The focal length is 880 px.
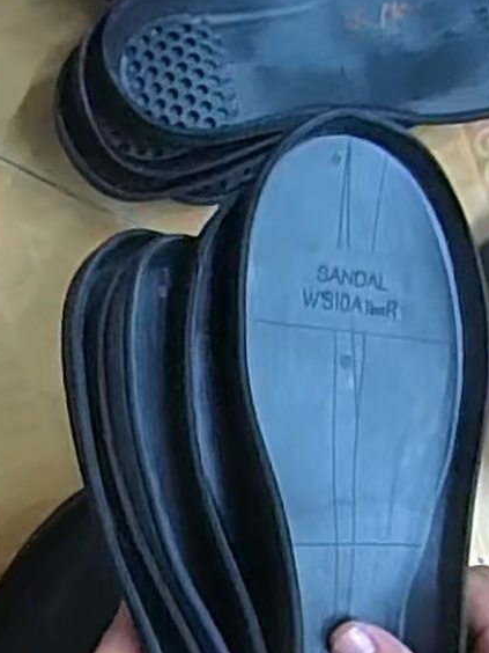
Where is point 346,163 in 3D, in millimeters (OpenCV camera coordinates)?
(37, -58, 330)

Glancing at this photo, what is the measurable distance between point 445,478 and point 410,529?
0.02 meters

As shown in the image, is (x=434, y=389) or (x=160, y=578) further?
(x=434, y=389)

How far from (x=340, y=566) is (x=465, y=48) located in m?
0.29

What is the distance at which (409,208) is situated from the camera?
0.34 meters

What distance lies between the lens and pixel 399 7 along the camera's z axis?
0.48m

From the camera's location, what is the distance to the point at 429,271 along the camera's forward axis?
34.6 centimetres

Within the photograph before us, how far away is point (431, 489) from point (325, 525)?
0.05 metres

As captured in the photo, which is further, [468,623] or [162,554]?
[468,623]

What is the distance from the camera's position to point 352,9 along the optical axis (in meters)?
0.48

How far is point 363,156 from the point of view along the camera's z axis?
332 millimetres

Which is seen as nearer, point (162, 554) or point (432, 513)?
point (162, 554)

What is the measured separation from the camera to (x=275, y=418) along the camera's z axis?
1.033ft

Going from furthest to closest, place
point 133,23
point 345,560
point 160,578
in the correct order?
1. point 133,23
2. point 345,560
3. point 160,578

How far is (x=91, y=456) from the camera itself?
291 mm

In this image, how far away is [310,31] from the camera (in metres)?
0.47

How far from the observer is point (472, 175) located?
1.741 ft

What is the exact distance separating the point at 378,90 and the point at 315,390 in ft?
0.68

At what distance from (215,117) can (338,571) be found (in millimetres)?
236

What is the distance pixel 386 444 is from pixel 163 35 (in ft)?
0.79

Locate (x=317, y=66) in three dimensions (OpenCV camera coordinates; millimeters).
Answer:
(37, -131, 470)

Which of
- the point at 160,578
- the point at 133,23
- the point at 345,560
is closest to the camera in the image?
the point at 160,578

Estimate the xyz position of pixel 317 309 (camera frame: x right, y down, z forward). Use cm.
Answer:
(2.7, -0.6, 32.6)
